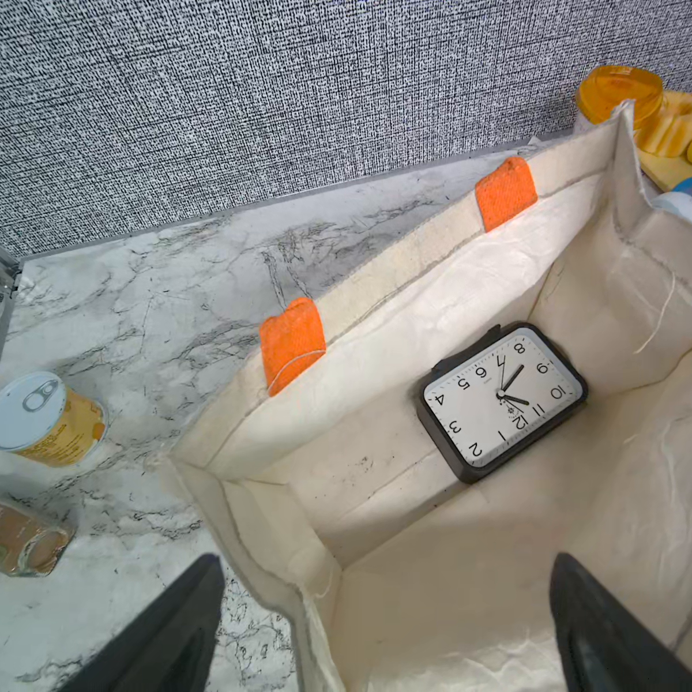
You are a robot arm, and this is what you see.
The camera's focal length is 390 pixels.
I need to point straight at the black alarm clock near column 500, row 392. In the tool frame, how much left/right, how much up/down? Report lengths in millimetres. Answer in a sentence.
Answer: To line the gripper up with the black alarm clock near column 500, row 392 in its own frame, it should move 121mm to the right and 116mm down.
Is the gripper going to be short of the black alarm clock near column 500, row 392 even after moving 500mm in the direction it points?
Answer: No
